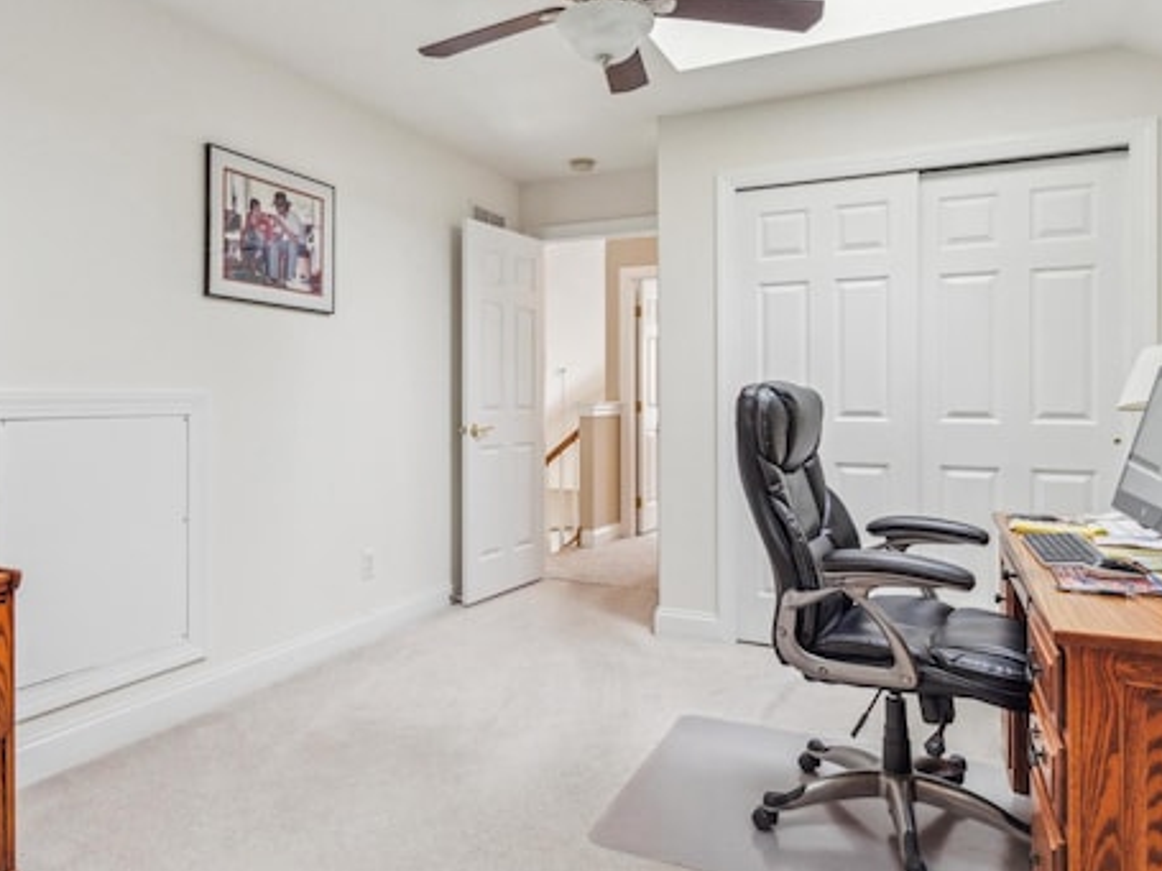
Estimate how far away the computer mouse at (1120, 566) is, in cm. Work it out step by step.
Opposite edges: (1100, 563), (1148, 570)
Physical span ≈ 9.5 cm
Apparent span = √((1148 - 1100)² + (570 - 563)²) = 49 px
Focal length ≈ 820 px
Distance = focal length × physical span / apparent span = 820 × 9.5 / 49 = 159.0 cm
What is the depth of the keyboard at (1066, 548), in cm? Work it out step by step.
Opposite edges: (1028, 548), (1098, 549)
Physical span ≈ 15.3 cm
Apparent span = √((1098 - 1028)² + (549 - 548)²) = 70 px
Distance = focal length × physical span / apparent span = 820 × 15.3 / 70 = 179.2 cm
